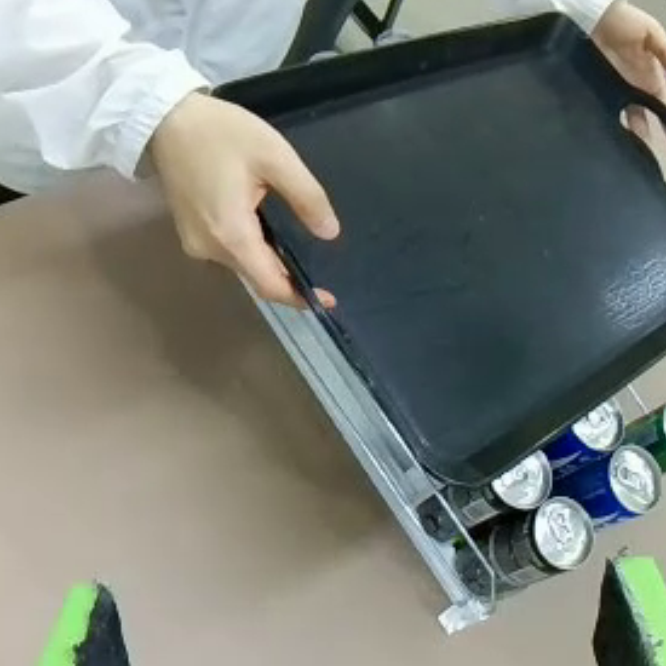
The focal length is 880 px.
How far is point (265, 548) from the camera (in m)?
0.639
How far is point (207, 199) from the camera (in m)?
0.477
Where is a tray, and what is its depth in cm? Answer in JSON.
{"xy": [490, 238], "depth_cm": 60.7}
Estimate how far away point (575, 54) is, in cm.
71.2
